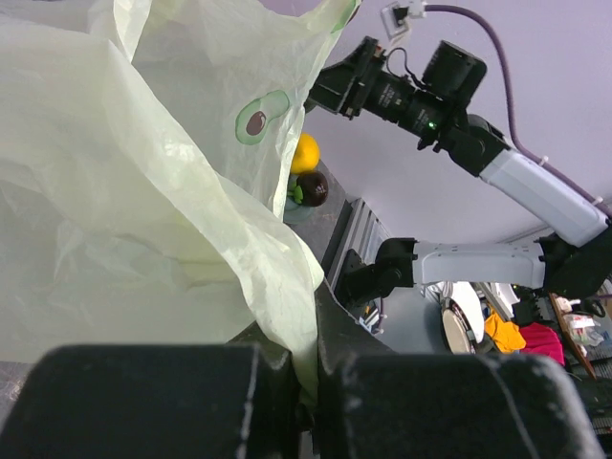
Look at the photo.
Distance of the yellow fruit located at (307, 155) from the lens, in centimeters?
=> About 67.6 cm from the camera.
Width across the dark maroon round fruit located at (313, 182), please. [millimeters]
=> That'd be about 48 mm.
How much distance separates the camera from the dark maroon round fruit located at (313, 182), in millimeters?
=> It's 673 mm away.
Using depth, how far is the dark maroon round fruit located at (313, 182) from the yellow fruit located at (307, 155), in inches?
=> It comes to 2.0 in.
